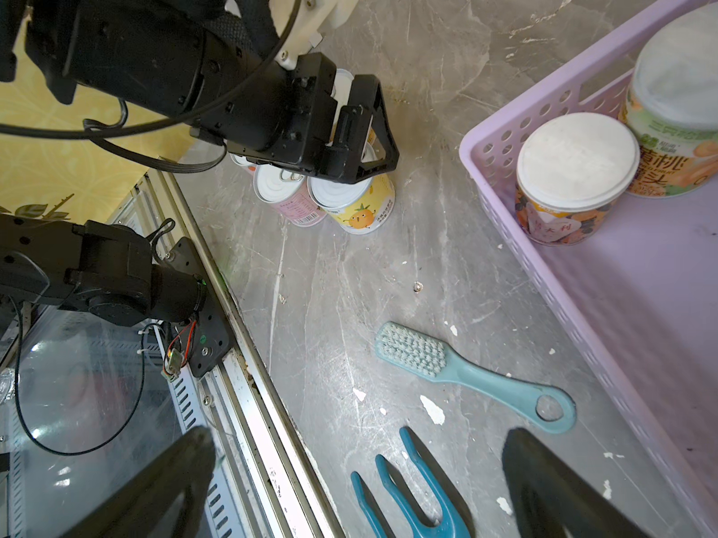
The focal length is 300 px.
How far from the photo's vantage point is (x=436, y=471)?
0.828ft

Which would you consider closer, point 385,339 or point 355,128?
point 355,128

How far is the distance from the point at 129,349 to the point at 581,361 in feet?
1.867

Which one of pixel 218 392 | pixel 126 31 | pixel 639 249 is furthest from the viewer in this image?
pixel 218 392

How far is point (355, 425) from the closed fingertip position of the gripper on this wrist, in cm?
21.4

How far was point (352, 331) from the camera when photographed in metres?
0.316

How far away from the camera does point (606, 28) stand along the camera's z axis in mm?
295

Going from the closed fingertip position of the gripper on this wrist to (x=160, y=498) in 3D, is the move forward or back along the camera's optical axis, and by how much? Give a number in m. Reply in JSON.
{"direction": "back", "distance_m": 0.023}

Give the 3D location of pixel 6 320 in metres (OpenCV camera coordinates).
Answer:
(-0.760, 0.104, 0.632)

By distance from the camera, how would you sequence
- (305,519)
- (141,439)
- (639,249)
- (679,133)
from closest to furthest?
(679,133) < (639,249) < (305,519) < (141,439)

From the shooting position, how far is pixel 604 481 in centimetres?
21.1

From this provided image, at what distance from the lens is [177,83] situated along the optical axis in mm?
152

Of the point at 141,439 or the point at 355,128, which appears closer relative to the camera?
the point at 355,128

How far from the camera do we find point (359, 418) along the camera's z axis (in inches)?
11.41

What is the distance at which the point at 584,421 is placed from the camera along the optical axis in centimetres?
22.4

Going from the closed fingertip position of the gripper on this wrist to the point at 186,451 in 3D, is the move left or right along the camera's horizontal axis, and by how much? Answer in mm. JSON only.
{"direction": "left", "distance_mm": 46}

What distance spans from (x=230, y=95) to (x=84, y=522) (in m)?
0.174

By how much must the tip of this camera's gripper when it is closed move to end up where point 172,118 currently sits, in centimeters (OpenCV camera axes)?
(-10.1, -12.9, 7.0)

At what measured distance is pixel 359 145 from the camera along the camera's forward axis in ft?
0.659

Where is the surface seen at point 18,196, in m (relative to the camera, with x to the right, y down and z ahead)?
(-0.547, -0.109, 0.472)

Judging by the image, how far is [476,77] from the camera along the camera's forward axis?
0.338 m

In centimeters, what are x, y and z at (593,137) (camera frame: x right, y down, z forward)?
(15.2, -8.0, 20.1)

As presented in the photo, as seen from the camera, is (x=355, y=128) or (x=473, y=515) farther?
(x=473, y=515)

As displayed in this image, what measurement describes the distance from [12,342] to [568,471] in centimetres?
92.2

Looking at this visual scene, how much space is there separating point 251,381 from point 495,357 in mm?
267

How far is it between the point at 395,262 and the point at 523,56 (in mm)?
241

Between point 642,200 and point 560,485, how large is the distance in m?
0.268
